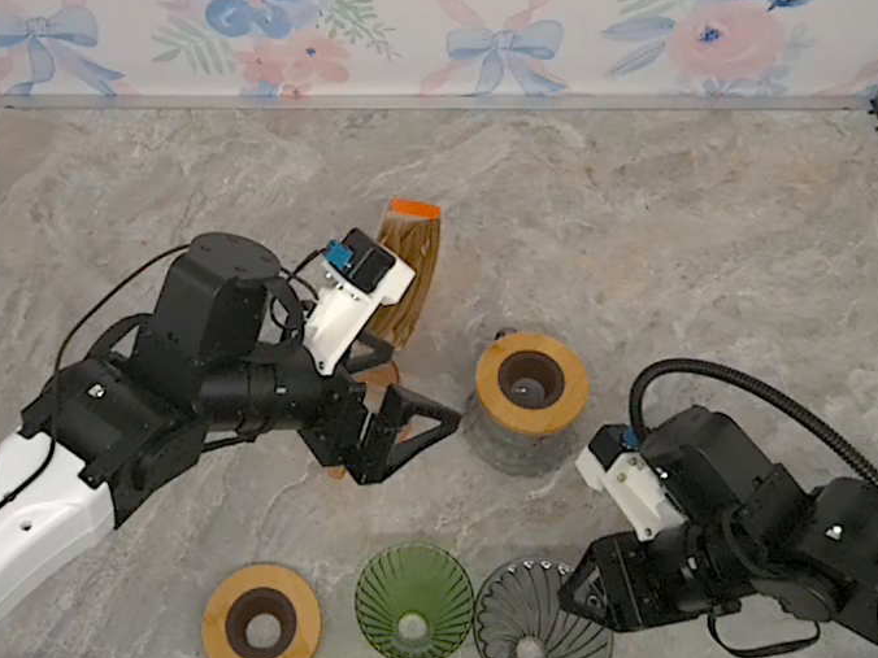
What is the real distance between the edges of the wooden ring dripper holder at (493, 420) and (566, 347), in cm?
9.6
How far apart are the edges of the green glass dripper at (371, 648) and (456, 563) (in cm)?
9.8
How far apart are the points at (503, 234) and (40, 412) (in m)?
0.68
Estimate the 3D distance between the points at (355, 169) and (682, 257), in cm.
39.6
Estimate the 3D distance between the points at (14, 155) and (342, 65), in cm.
42.1
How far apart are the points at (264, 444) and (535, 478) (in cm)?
26.1
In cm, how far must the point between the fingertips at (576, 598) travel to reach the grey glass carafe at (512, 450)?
14.8
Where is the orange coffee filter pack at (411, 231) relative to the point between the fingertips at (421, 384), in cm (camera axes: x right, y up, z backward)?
0.4, 10.6, -29.0
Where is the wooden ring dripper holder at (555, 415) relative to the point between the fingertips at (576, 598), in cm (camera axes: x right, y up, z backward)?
-0.5, 13.5, -6.5
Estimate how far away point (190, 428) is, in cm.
55.4
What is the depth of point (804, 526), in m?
0.60
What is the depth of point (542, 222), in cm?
113.5
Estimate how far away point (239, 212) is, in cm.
113.5
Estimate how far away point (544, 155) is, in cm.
120.0
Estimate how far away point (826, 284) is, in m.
1.08
